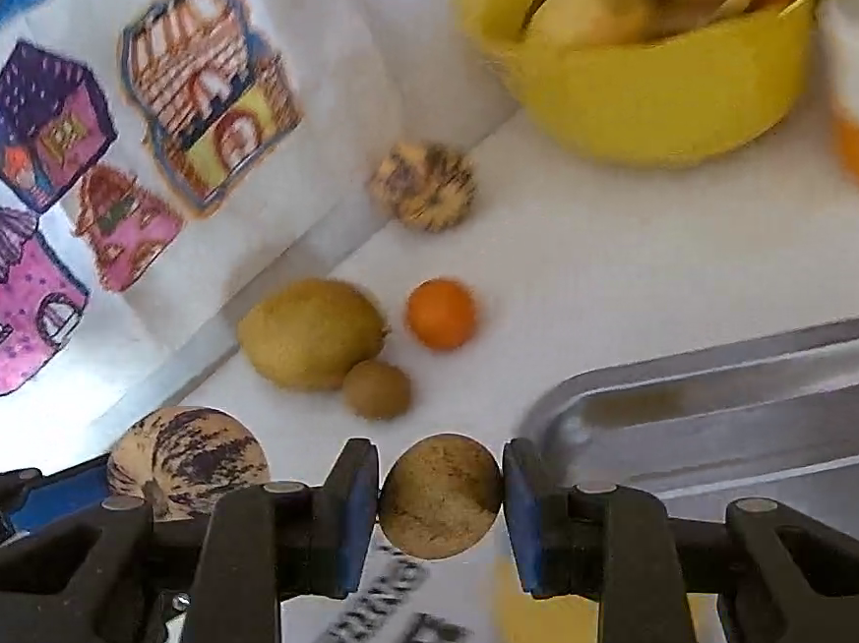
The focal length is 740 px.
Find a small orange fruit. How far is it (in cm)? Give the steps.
Location: (444, 316)
Endpoints: (405, 315), (477, 315)
Apparent size = 477 - 405 = 72 px
Real size ≈ 3.3 cm
Distance = focal length * real size / apparent size = 740 * 3.3 / 72 = 33.9 cm
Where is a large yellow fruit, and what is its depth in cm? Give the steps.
Location: (308, 333)
Endpoints: (263, 377), (361, 291)
Apparent size = sqrt((361 - 263)^2 + (377 - 291)^2) = 130 px
Real size ≈ 6.0 cm
Distance = focal length * real size / apparent size = 740 * 6.0 / 130 = 34.2 cm
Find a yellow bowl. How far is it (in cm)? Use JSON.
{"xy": [674, 102], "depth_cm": 32.5}
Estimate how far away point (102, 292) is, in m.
0.323
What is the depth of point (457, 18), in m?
0.426
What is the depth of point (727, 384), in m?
0.268
